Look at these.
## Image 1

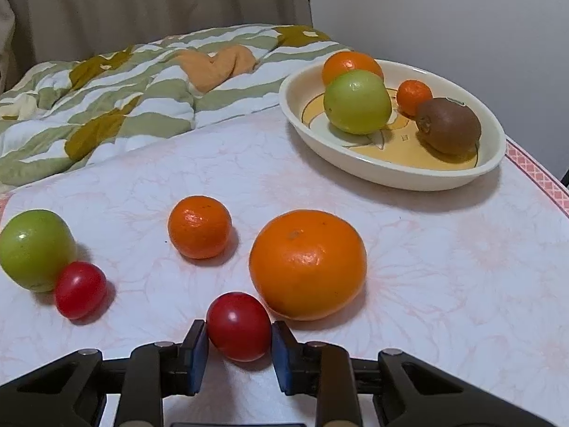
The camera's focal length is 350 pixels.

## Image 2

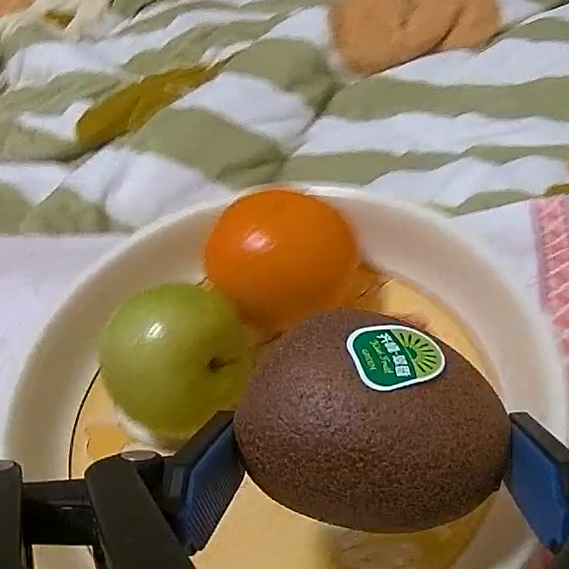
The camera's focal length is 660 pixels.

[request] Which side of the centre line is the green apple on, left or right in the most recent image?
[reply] left
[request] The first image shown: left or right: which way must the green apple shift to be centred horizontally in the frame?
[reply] right
